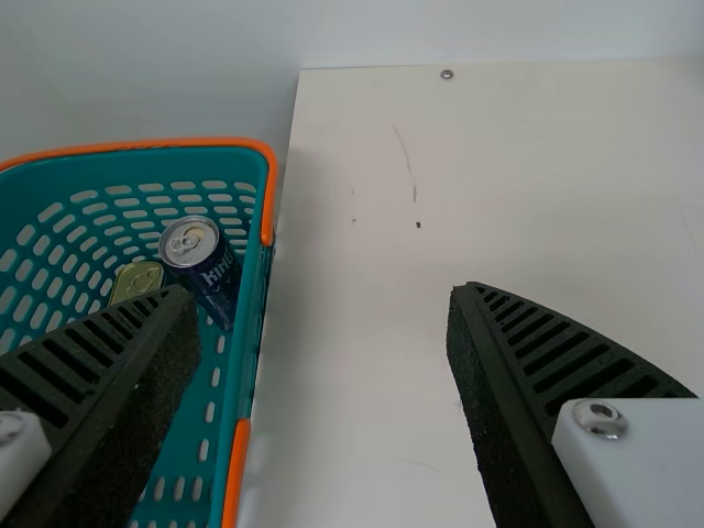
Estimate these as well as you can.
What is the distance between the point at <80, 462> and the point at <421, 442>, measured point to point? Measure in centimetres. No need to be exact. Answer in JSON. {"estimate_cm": 27}
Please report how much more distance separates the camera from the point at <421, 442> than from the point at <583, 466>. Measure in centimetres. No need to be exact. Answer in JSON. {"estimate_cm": 23}
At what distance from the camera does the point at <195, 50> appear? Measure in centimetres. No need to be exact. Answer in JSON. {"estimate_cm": 49}
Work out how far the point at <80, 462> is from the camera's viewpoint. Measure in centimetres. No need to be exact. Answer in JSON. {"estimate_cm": 6}
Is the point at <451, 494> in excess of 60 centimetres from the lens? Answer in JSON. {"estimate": false}
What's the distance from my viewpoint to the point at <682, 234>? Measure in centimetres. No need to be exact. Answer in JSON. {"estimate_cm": 36}
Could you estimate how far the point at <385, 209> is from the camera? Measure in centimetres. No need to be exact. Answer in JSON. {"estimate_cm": 40}
